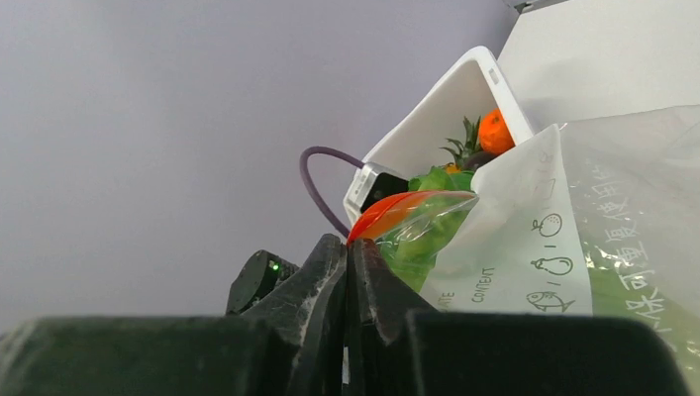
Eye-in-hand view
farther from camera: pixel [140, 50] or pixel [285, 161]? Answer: pixel [285, 161]
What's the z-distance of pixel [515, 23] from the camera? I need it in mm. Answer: 836 mm
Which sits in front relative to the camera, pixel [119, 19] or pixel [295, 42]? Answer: pixel [119, 19]
